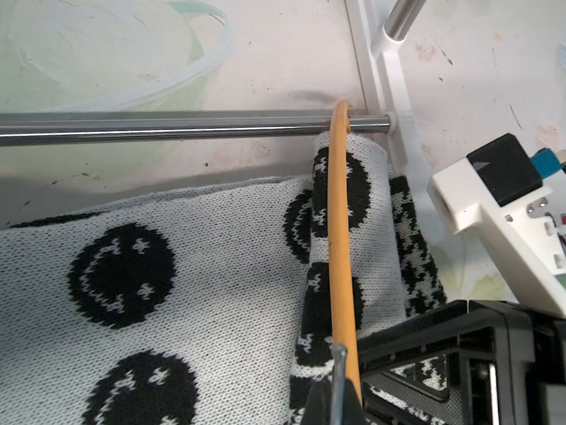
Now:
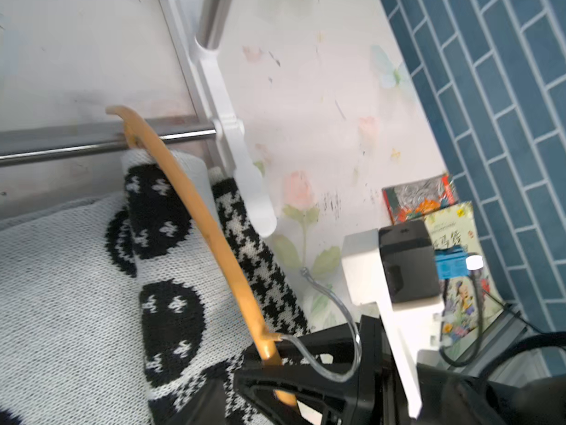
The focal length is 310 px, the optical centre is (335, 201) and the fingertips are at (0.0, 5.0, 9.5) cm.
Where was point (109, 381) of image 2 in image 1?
[268, 364]
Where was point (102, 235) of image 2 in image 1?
[282, 215]
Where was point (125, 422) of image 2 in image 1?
[276, 412]
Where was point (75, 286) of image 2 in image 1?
[254, 259]
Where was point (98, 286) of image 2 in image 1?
[272, 264]
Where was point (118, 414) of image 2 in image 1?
[271, 401]
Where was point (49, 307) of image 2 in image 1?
[232, 274]
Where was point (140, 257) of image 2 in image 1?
[315, 235]
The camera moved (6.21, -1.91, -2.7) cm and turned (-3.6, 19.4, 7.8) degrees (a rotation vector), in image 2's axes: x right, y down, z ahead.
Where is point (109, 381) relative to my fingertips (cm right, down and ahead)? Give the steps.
Same point in image 1: (268, 364)
Lens distortion: small
With the camera's turn undone = (268, 364) rotated by (3.6, -19.4, -7.8) degrees = (175, 375)
Parallax in x = 175 - 109 = 66 px
Pixels from centre = 175 - 335 = -160 px
Depth = (focal length · move right - pixels from centre · move ahead) / parallax = (310 · 6.21 - (-160) · (-2.7)) / 66 = (1925.1 - 432) / 66 = 1493.1 / 66 = 22.6 cm
Right of the camera ≈ -16.5 cm
Down from the camera ≈ 12.3 cm
From the fingertips = (right, down, depth) - fingertips = (-16.5, 12.3, 22.6) - (0.0, 5.0, 9.5) = (-16.5, 7.3, 13.1) cm
Between the fingers? no
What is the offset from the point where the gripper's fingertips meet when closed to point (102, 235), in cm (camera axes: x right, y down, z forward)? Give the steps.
Same point in image 1: (282, 215)
Lens distortion: small
With the camera's turn undone = (282, 215) rotated by (3.6, -19.4, -7.8) degrees = (164, 212)
Parallax in x = 164 - 102 = 62 px
Pixels from centre = 164 - 335 = -171 px
Depth = (focal length · move right - pixels from centre · move ahead) / parallax = (310 · 6.21 - (-171) · (-2.7)) / 62 = (1925.1 - 461.7) / 62 = 1463.4 / 62 = 23.6 cm
Right of the camera ≈ -17.7 cm
Down from the camera ≈ 2.4 cm
From the fingertips = (right, down, depth) - fingertips = (-17.7, 2.4, 23.6) - (0.0, 5.0, 9.5) = (-17.7, -2.6, 14.1) cm
Between the fingers? no
